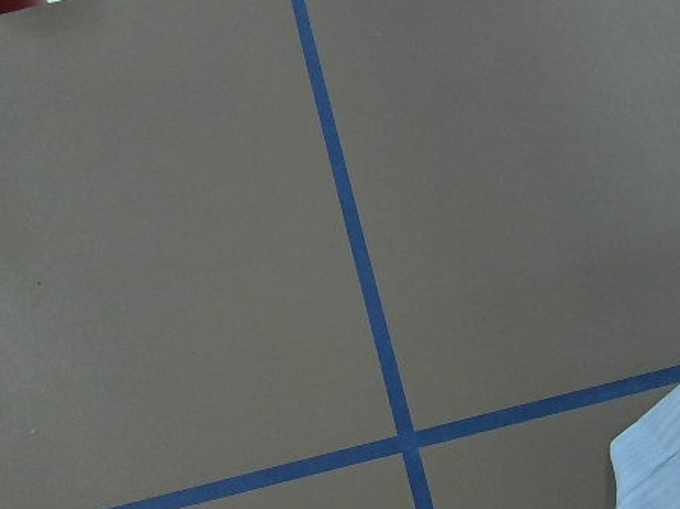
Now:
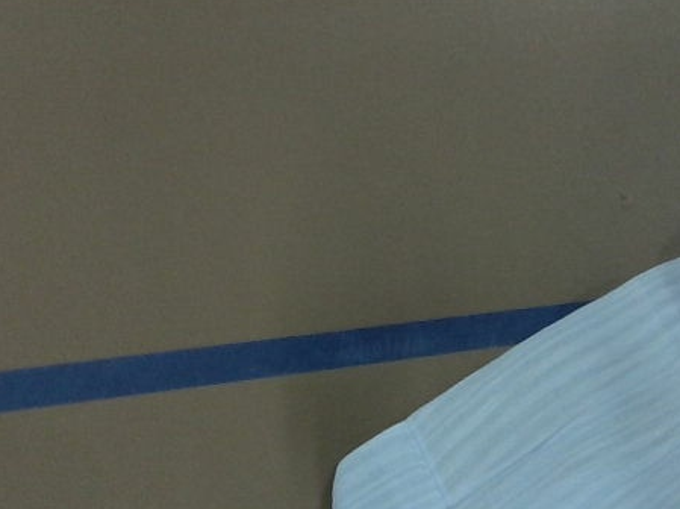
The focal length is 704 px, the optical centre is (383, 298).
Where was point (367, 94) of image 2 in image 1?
[585, 282]
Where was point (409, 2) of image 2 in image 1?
[595, 241]
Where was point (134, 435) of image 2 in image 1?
[517, 440]
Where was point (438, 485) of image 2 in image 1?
[660, 448]
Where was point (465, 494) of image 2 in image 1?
[675, 451]
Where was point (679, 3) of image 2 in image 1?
out of view
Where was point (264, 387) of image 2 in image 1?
[568, 413]
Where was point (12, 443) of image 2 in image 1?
[468, 448]
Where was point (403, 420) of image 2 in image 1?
[636, 421]
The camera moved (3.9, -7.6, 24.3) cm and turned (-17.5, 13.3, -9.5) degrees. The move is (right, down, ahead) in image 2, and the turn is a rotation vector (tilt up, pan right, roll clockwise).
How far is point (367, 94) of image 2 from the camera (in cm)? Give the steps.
Same point in image 1: (585, 282)
Lens distortion: small
Without the rotation = (585, 282) rotated by (17.5, -13.3, 9.5) degrees = (439, 85)
Shift in x = 439 − 367 = 72 px
Pixels from centre = 439 − 383 = 56 px
Depth = (focal length × move right − pixels from centre × move ahead) / shift = (704 × 3.9 − 56 × 24.3) / 72 = (2745.6 − 1360.8) / 72 = 1384.8 / 72 = 19.2 cm
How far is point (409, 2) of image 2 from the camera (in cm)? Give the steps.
Same point in image 1: (595, 241)
Lens distortion: small
Without the rotation = (595, 241) rotated by (17.5, -13.3, 9.5) degrees = (458, 44)
Shift in x = 458 − 409 = 49 px
Pixels from centre = 458 − 383 = 75 px
Depth = (focal length × move right − pixels from centre × move ahead) / shift = (704 × 3.9 − 75 × 24.3) / 49 = (2745.6 − 1822.5) / 49 = 923.1 / 49 = 18.8 cm
